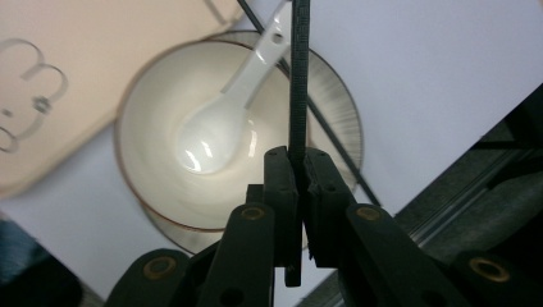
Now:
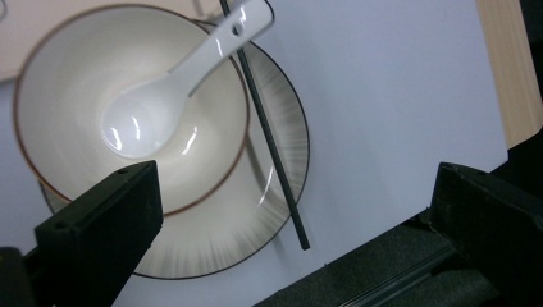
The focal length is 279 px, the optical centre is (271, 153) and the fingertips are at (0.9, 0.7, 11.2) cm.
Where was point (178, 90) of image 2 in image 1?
[234, 105]
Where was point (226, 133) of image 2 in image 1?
[282, 126]
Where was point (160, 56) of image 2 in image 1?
[209, 79]
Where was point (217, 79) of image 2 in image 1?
[266, 86]
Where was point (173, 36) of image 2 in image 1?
[218, 59]
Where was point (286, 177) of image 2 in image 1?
[343, 148]
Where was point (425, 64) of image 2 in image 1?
out of view
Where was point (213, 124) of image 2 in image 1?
[268, 123]
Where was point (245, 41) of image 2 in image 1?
[287, 46]
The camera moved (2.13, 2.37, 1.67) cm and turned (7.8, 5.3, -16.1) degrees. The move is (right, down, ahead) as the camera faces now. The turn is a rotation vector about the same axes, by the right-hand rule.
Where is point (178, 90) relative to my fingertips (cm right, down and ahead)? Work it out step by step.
Same point in image 1: (234, 105)
Lens distortion: small
Without the rotation = (234, 105) rotated by (-7.8, -5.3, 16.1) degrees = (218, 131)
Disparity in y = 131 - 90 = 41 px
Pixels from centre = 131 - 153 = -22 px
Depth = (focal length * move down - pixels from centre * move ahead) / disparity = (279 * 2.37 - (-22) * 1.67) / 41 = (661.23 - (-36.74)) / 41 = 697.97 / 41 = 17.0 cm
Right of the camera = (x - centre x) * depth / focal length = (178 - 271) * 17.0 / 279 = -5.7 cm
Down from the camera = (y - centre y) * depth / focal length = (90 - 153) * 17.0 / 279 = -3.8 cm
From the fingertips = (right, down, depth) - fingertips = (-5.7, -3.8, 17.0) - (0.9, 0.7, 11.2) = (-6.6, -4.5, 5.8) cm
Between the fingers? no
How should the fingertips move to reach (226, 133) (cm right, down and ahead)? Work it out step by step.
Same point in image 1: (282, 126)
Lens distortion: small
Without the rotation = (282, 126) rotated by (-7.8, -5.3, 16.1) degrees = (258, 164)
Disparity in x = 258 - 226 = 32 px
Pixels from centre = 258 - 271 = -13 px
Depth = (focal length * move right - pixels from centre * move ahead) / disparity = (279 * 2.13 - (-13) * 1.67) / 32 = (594.27 - (-21.71)) / 32 = 615.98 / 32 = 19.2 cm
Right of the camera = (x - centre x) * depth / focal length = (226 - 271) * 19.2 / 279 = -3.1 cm
Down from the camera = (y - centre y) * depth / focal length = (133 - 153) * 19.2 / 279 = -1.4 cm
From the fingertips = (right, down, depth) - fingertips = (-3.1, -1.4, 19.2) - (0.9, 0.7, 11.2) = (-4.0, -2.1, 8.0) cm
Between the fingers? no
